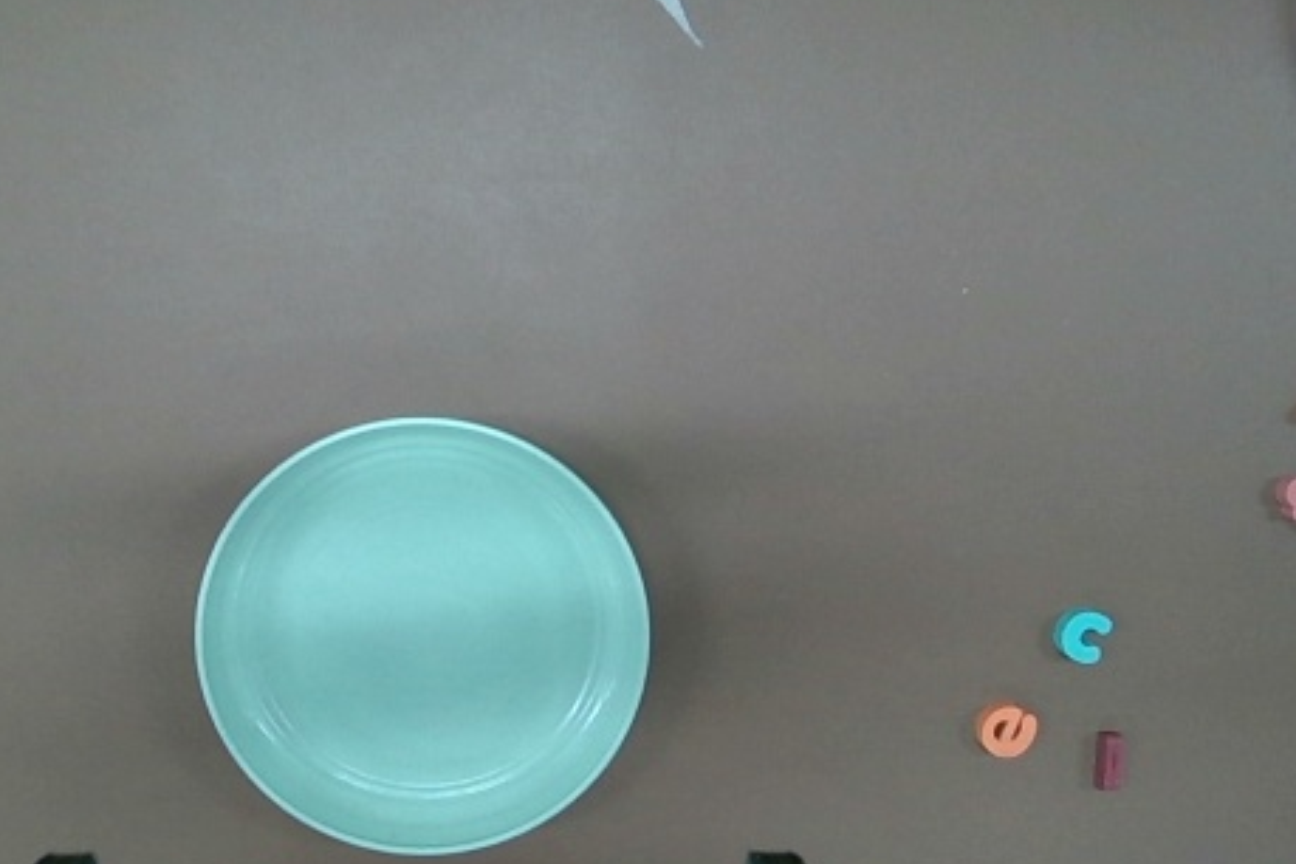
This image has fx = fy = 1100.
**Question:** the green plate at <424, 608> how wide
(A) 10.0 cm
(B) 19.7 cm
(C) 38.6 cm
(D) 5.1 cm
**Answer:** (B)

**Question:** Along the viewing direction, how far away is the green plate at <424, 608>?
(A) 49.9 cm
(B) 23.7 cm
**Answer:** (A)

